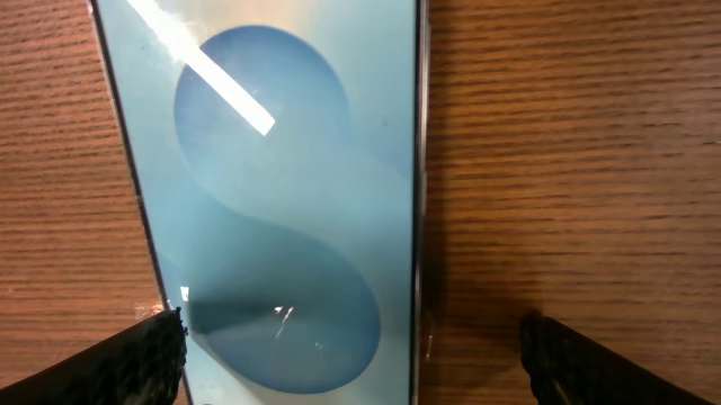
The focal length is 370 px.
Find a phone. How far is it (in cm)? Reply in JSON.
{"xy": [268, 89], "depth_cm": 8.0}
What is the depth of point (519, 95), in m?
0.080
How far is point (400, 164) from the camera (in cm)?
8.3
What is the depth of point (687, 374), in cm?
9.8
